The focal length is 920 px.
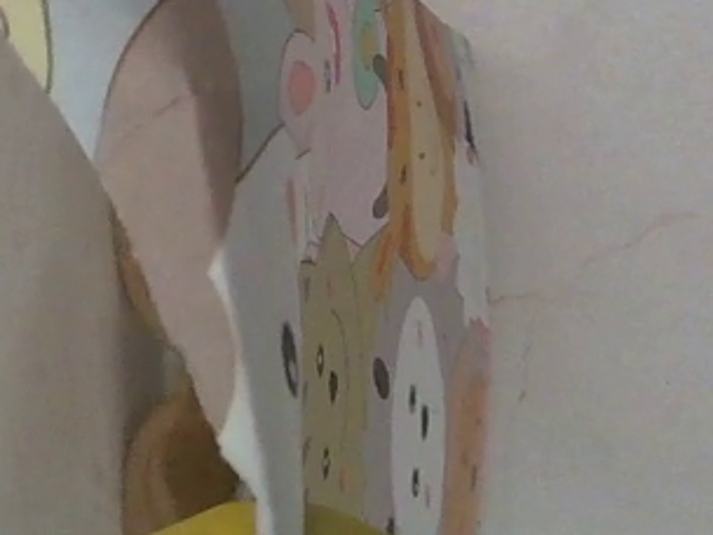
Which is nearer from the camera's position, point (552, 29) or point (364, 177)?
point (364, 177)

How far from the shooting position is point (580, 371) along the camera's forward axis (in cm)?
32.7

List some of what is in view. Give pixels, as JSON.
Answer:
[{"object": "paper bag", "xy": [383, 313]}]

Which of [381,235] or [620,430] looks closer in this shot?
[381,235]

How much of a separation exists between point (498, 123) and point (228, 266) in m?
0.263

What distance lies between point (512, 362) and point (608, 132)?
85 mm

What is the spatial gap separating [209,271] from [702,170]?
278 millimetres

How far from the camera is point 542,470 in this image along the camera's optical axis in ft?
1.091

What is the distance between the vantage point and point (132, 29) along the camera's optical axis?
0.064 meters

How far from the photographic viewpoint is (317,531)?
8.5cm

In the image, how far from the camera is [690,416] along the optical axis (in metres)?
0.324

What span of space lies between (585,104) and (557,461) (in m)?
0.123

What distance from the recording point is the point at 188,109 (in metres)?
0.066

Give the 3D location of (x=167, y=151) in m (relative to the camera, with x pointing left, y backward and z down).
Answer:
(0.014, -0.065, -0.008)

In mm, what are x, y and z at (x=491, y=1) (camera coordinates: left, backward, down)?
(-45, -314, -90)

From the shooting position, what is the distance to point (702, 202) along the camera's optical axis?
315 millimetres

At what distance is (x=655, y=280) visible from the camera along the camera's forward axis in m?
0.320
